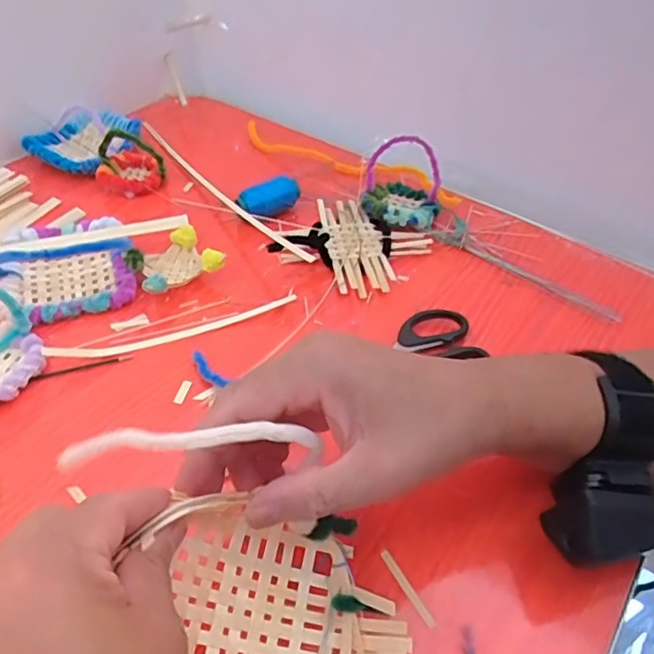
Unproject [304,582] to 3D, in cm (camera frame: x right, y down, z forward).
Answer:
(-1.0, 11.6, 25.8)

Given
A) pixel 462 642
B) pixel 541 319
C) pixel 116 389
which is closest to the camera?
pixel 462 642

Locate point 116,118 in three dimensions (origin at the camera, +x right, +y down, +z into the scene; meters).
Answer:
(-0.210, -0.207, 0.577)

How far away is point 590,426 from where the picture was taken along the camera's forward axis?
261mm

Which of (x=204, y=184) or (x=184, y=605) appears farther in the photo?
(x=204, y=184)

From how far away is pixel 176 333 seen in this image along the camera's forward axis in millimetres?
396

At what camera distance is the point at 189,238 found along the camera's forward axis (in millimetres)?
439

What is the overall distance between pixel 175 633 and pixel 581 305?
36.3 centimetres

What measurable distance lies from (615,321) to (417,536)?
0.236m

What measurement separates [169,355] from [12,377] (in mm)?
94

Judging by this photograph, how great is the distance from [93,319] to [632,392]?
0.333 metres

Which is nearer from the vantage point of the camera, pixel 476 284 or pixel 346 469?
pixel 346 469

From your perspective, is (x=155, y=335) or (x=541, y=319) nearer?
(x=155, y=335)

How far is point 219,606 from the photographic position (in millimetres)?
241

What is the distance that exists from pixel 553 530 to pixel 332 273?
0.252 m

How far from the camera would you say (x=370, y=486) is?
0.740 feet

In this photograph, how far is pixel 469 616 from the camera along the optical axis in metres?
0.272

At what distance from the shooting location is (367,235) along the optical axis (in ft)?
1.578

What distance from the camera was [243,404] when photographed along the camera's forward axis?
0.233 meters

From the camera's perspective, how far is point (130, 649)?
0.536 feet

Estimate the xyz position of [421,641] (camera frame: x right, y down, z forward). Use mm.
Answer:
(43, 144, 263)

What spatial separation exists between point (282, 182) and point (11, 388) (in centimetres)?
26.0

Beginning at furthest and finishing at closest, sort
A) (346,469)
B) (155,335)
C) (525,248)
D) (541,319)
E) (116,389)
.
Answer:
(525,248), (541,319), (155,335), (116,389), (346,469)
